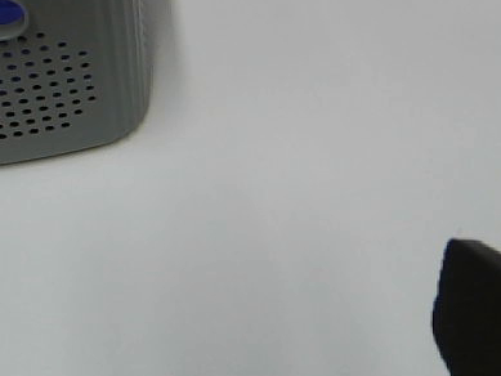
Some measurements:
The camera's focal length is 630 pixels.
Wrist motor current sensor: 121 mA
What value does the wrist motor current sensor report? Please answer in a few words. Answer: 121 mA
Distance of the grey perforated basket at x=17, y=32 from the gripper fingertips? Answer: The distance separating the grey perforated basket at x=17, y=32 from the fingertips is 25.7 centimetres.
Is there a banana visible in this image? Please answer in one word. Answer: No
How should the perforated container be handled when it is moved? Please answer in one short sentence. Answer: It should be held firmly by its rim and kept level so that nothing inside spills.
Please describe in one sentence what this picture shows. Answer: The picture shows a plain white surface with part of a grey perforated basket at the upper left and a dark shape at the lower right edge.
